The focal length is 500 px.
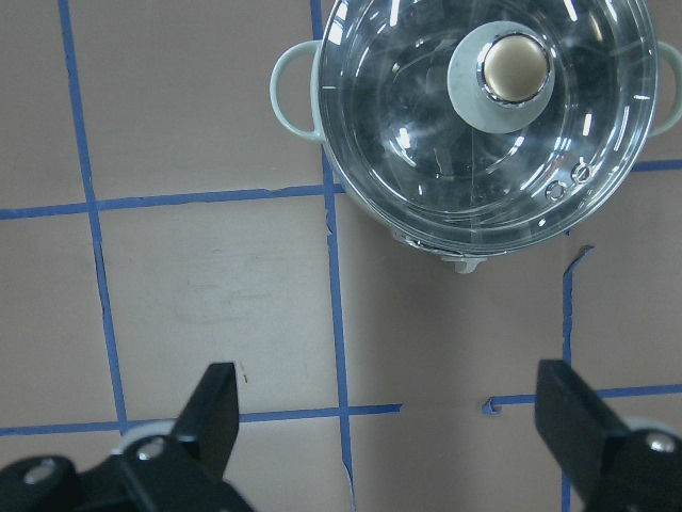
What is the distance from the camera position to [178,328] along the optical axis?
20.08 inches

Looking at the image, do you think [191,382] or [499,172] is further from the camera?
[191,382]

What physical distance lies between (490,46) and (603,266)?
0.30 metres

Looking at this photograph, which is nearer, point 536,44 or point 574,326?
point 536,44

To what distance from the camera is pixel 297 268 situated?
0.50 m

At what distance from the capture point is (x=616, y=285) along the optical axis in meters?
0.50

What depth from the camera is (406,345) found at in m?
0.51

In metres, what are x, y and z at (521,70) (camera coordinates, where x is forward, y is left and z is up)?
(0.289, -0.100, 0.106)

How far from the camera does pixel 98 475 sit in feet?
0.33

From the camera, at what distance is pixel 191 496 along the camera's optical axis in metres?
0.08

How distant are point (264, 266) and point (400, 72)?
9.01 inches

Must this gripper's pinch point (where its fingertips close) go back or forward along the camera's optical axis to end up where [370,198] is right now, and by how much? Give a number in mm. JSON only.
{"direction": "forward", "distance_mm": 203}

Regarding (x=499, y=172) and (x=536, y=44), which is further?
(x=499, y=172)

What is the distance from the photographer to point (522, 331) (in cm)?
51.1

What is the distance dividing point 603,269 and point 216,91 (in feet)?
1.38

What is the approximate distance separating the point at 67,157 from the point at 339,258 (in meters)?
0.28

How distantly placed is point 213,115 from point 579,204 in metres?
0.34

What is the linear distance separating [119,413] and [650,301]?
1.841ft

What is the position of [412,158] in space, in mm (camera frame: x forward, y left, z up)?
(398, -50, 76)

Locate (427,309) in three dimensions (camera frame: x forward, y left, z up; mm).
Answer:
(507, -79, -56)

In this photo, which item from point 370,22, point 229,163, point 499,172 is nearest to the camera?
point 370,22

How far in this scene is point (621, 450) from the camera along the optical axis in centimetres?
10.4

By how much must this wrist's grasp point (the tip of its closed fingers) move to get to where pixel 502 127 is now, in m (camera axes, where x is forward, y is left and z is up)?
(0.155, -0.085, 0.119)

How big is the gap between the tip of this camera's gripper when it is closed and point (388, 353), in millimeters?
361

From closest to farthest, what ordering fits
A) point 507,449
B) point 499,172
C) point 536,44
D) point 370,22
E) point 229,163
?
1. point 536,44
2. point 370,22
3. point 499,172
4. point 229,163
5. point 507,449

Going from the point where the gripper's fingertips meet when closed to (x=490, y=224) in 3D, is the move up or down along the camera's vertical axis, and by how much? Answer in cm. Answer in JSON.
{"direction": "up", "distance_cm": 6.1}

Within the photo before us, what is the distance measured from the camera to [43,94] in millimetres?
477
